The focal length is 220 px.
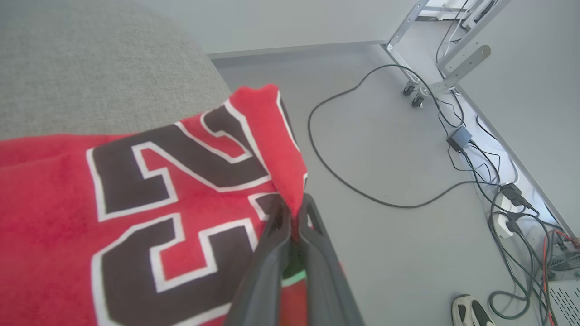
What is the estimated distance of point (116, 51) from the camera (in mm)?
208

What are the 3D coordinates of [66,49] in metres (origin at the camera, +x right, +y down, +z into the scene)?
(-0.206, -0.105, 0.199)

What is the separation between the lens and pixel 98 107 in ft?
0.577

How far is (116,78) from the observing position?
195mm

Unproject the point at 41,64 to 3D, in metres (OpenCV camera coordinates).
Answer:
(-0.213, -0.084, 0.183)

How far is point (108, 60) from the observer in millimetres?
203

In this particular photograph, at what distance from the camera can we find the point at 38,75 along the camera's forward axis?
6.92 inches

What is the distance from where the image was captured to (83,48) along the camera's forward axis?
8.06 inches

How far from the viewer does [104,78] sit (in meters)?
0.192

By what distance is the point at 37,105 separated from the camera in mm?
162

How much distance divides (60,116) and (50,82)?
0.042 metres

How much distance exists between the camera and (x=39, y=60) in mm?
184

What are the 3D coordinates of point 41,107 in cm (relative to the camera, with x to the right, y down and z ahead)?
(-18.7, -4.1, 16.2)
